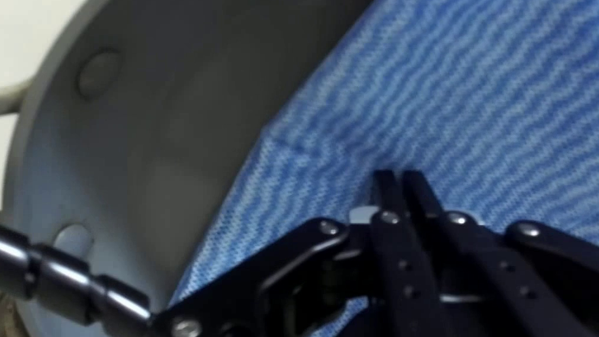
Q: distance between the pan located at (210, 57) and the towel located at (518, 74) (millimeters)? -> 101 millimeters
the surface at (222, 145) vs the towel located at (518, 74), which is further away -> the surface at (222, 145)
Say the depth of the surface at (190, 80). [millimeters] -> 150 millimeters
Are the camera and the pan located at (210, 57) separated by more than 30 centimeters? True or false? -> false
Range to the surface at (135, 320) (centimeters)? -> 10.8 centimeters
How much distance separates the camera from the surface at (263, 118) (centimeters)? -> 15.9 centimeters
